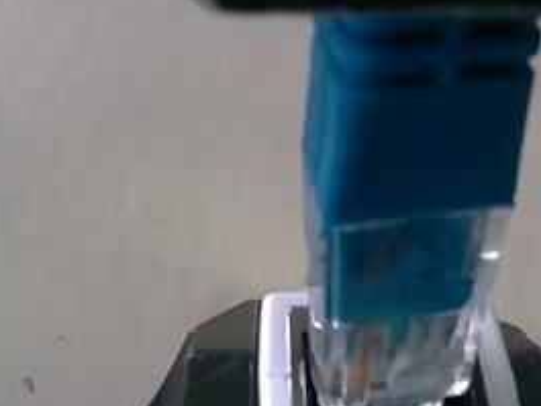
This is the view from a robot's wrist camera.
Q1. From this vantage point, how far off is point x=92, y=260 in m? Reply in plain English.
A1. Point x=92, y=260 is at a depth of 0.107 metres.

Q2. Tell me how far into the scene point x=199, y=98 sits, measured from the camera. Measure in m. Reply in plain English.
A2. Measured from the camera, point x=199, y=98 is 0.119 metres away.

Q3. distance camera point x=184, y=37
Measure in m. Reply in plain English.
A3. The depth of point x=184, y=37 is 0.123 metres.

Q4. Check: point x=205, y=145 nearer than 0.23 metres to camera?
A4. Yes

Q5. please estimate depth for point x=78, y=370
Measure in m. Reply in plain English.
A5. Point x=78, y=370 appears at a camera distance of 0.099 metres.

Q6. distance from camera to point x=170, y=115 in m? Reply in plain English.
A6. In camera coordinates, point x=170, y=115 has a depth of 0.117 metres.

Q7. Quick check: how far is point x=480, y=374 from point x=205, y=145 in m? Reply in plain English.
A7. Straight-line distance, point x=480, y=374 to point x=205, y=145: 0.058 metres.

